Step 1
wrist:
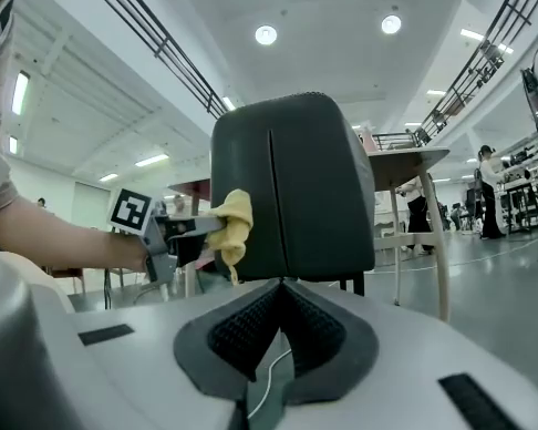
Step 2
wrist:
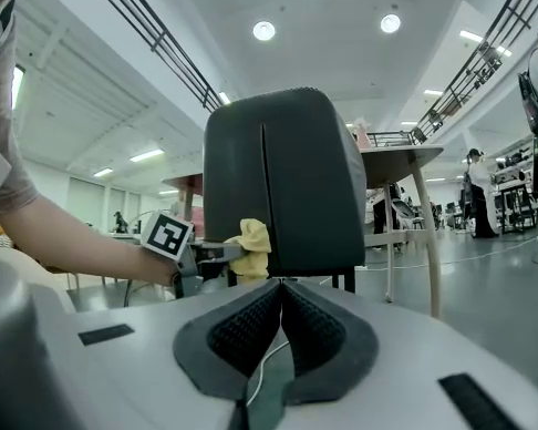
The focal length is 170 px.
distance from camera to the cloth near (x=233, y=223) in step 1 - 0.3 metres
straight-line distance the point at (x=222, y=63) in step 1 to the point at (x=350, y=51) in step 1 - 4.1 metres
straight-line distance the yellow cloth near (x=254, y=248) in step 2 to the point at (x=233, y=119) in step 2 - 0.3 metres
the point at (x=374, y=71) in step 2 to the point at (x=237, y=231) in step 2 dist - 7.5 metres
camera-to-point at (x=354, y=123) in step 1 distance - 7.2 metres
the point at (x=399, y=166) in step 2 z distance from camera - 0.6 metres
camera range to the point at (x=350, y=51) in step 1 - 3.5 metres
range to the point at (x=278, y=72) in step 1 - 4.6 metres
